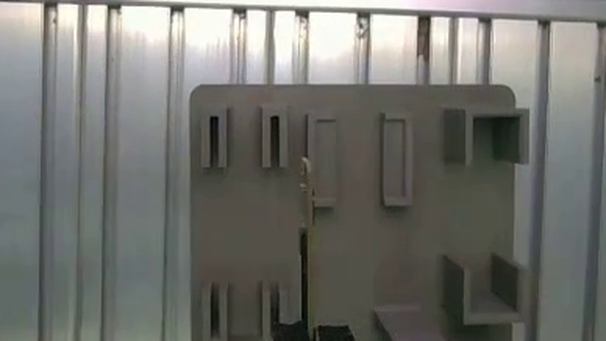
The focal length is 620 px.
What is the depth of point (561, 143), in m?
0.406
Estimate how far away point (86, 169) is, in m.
0.395
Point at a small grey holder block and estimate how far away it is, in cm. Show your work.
Location: (480, 296)
Opposite edges: (443, 290), (526, 288)
Size in pixels = sqrt((526 - 443)^2 + (290 - 288)^2) = 83 px
Physical size ≈ 4.9 cm
Depth = focal length * physical size / size in pixels = 620 * 4.9 / 83 = 36.6 cm
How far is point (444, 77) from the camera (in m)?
0.401
